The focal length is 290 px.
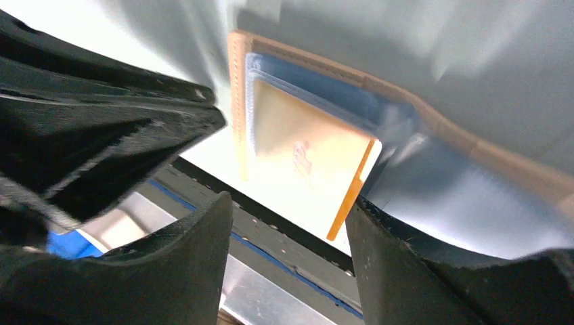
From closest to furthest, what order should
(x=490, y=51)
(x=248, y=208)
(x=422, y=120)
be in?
1. (x=490, y=51)
2. (x=422, y=120)
3. (x=248, y=208)

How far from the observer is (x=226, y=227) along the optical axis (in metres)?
0.13

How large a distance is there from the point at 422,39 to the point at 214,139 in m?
0.14

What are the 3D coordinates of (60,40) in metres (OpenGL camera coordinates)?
(-0.099, 0.053, -0.124)

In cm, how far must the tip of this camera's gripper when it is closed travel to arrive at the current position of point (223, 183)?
9.4

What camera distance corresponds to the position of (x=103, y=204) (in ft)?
0.43

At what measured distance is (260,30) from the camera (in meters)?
0.12

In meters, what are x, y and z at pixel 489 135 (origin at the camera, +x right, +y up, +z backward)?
(0.067, 0.009, -0.096)

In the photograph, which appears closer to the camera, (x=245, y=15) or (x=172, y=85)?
(x=245, y=15)

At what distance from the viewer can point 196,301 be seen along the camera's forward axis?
9.1 centimetres

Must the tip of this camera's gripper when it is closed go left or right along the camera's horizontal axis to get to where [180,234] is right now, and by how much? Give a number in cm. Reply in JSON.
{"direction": "left", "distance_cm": 3.2}

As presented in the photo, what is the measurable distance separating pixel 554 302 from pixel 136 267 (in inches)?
2.56

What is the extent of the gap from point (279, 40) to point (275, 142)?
42 millimetres

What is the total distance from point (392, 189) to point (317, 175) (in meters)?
0.04

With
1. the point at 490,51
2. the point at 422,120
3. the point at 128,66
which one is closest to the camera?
the point at 490,51

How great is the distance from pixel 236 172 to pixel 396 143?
0.12m

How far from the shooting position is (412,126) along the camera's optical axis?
109 mm

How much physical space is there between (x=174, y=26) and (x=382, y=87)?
10.3 centimetres

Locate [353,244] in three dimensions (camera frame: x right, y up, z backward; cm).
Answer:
(2.8, -3.5, -12.8)

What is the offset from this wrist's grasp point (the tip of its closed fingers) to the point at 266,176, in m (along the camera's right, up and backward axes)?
(-0.011, 0.011, -0.001)

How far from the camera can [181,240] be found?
0.08 meters

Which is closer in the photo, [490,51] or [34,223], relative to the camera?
[490,51]

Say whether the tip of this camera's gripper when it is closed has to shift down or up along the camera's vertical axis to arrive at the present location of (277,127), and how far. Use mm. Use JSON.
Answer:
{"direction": "up", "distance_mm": 32}

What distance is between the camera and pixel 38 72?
0.10 m

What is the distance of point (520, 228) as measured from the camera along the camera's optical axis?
11.3 cm

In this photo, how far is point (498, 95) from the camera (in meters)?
0.09

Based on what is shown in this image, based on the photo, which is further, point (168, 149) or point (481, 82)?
point (168, 149)
